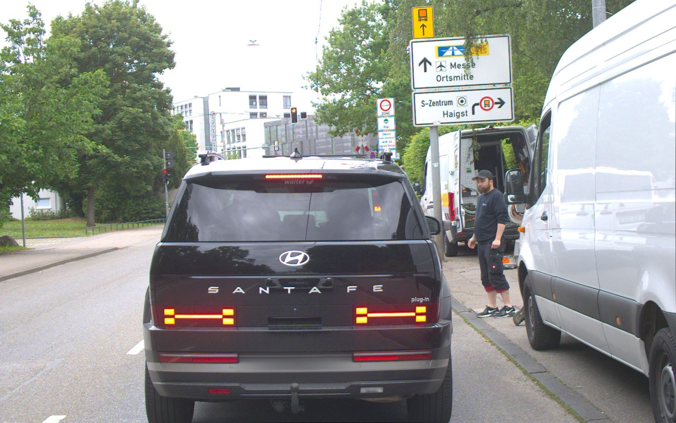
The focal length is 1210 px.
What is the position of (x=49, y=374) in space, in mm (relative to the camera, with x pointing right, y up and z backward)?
(-2375, -1380, -10006)

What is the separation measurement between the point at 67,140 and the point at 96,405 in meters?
29.9

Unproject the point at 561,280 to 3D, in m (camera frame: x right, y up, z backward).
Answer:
(1.78, -0.57, -9.51)

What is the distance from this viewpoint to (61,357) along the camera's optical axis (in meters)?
11.2

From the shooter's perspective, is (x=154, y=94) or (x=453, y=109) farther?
(x=154, y=94)

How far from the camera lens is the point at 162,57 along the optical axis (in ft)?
199

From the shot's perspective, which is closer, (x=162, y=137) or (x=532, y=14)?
(x=532, y=14)

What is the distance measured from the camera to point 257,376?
6.36m

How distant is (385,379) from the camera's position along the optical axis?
6647 millimetres

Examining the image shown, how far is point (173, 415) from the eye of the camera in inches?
289

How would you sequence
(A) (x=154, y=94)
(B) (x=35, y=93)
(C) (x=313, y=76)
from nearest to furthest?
(B) (x=35, y=93), (A) (x=154, y=94), (C) (x=313, y=76)

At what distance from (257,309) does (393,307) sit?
75 cm

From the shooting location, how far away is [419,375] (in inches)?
264

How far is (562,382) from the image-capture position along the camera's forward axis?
30.5 ft

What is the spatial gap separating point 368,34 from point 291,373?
60.4 m

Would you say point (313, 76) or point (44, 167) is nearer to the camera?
point (44, 167)

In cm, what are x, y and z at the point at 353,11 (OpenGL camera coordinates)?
(95, 1027, -6386)

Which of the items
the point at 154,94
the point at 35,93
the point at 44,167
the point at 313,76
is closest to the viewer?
the point at 44,167

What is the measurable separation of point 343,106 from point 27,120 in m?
32.9

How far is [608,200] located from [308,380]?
2.44 metres

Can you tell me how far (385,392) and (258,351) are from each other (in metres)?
0.73

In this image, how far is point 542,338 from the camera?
1093 cm

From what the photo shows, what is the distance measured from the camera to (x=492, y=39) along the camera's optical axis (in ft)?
78.4
